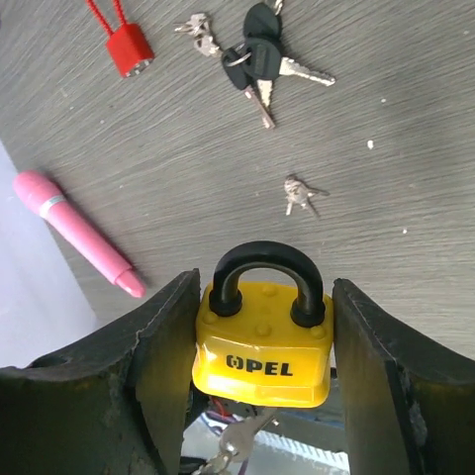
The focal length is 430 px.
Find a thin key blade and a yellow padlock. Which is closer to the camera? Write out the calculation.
Thin key blade: at (292, 68), depth ~ 27.4 cm
Yellow padlock: at (265, 322), depth ~ 14.1 cm
Compare the depths: 14.1 < 27.4
Answer: yellow padlock
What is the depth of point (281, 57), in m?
0.271
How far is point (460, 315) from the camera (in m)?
0.289
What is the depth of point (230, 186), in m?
0.372
